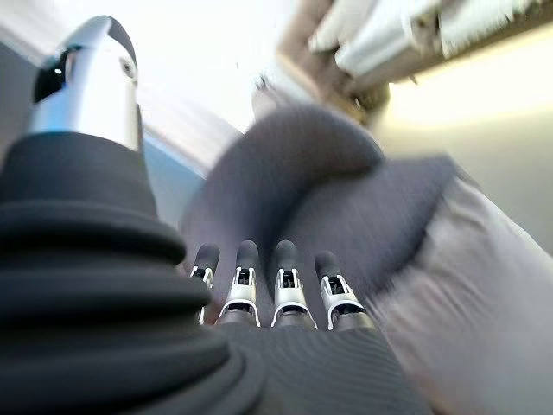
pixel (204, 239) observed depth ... 0.931 meters.
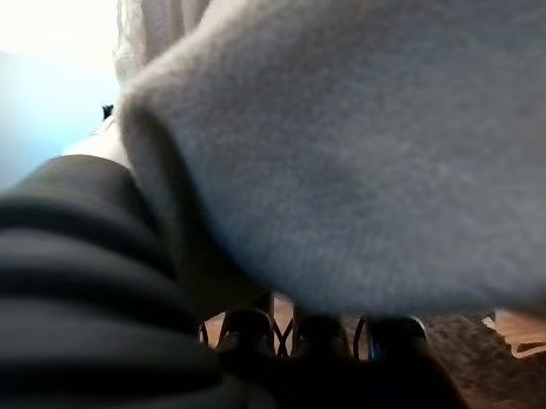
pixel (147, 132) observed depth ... 0.061 meters.
